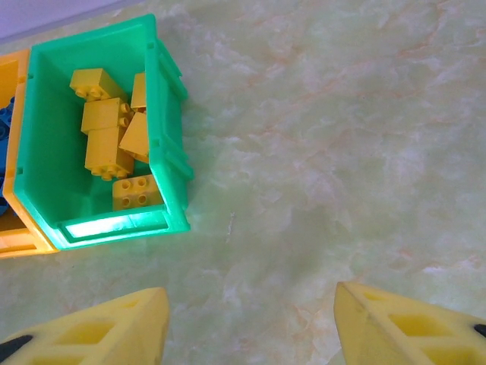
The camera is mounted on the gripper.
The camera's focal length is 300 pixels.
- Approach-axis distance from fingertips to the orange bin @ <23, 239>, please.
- I'd say 140 mm.
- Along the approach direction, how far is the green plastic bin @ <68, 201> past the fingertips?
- 163 mm more.
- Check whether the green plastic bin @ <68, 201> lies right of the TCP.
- No
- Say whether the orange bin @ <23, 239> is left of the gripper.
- Yes
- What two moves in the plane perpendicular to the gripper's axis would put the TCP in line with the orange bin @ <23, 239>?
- It's 194 mm left and 78 mm down.
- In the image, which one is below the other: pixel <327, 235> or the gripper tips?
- In the image, the gripper tips are below pixel <327, 235>.
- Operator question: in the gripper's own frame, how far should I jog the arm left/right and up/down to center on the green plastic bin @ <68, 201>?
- Shift 160 mm left and 53 mm down.
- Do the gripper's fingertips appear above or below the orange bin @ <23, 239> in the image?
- The gripper's fingertips appear below the orange bin @ <23, 239> in the image.
